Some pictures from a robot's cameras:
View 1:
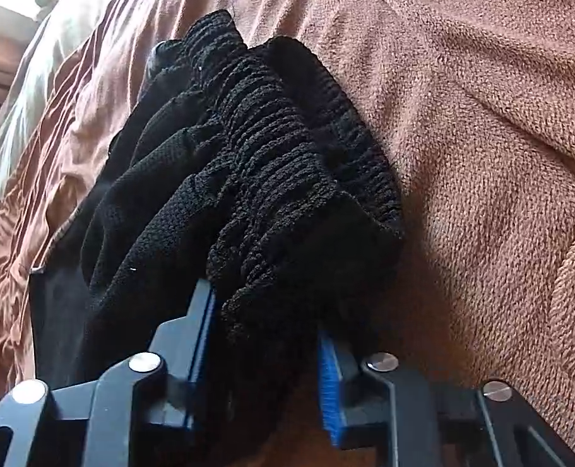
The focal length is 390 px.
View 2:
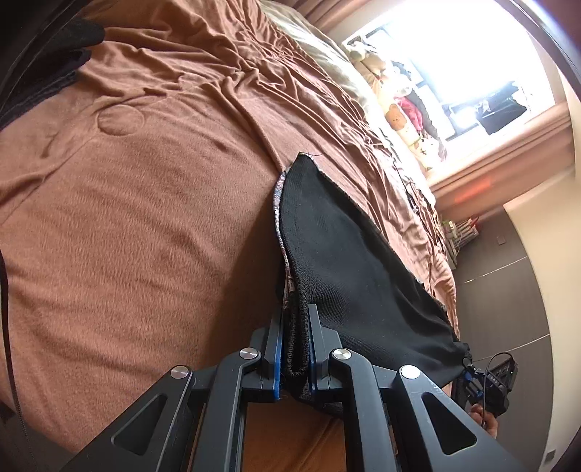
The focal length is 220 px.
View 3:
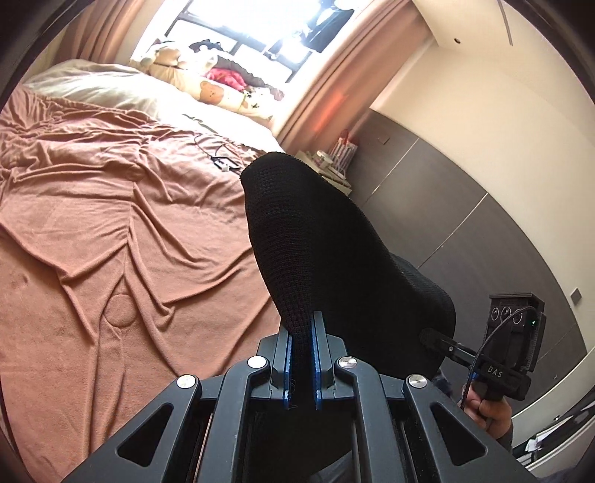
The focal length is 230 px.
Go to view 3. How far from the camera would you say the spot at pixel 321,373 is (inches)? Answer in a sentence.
That's 2.8 in.
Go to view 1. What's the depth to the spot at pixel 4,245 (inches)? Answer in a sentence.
It's roughly 32.1 in from the lens.
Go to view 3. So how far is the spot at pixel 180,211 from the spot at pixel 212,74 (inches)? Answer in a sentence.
I get 55.4 in.
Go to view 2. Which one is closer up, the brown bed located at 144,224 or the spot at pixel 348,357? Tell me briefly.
Looks like the spot at pixel 348,357.
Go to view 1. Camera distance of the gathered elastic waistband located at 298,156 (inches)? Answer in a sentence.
It's roughly 4.2 in from the lens.
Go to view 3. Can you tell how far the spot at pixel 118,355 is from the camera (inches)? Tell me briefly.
About 7.4 in.
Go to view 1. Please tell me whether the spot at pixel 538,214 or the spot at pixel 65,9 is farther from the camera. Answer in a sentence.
I think the spot at pixel 65,9.
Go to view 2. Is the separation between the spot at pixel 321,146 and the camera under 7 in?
No.
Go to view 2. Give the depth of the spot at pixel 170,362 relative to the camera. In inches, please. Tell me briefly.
4.6 in or so.
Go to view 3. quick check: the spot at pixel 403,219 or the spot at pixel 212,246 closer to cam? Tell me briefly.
Looks like the spot at pixel 212,246.
